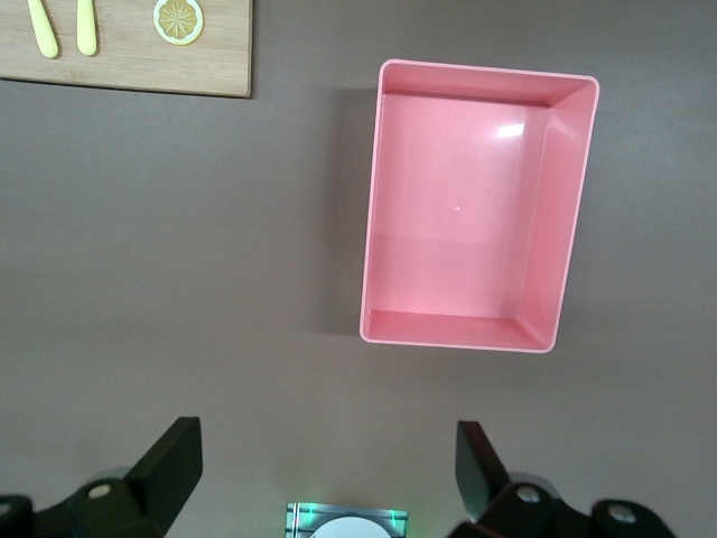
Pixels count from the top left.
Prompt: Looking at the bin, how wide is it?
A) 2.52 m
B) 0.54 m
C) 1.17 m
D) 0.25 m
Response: D)

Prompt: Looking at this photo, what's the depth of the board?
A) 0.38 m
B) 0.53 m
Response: B)

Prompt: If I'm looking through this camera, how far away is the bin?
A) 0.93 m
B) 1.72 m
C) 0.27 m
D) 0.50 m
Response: D)

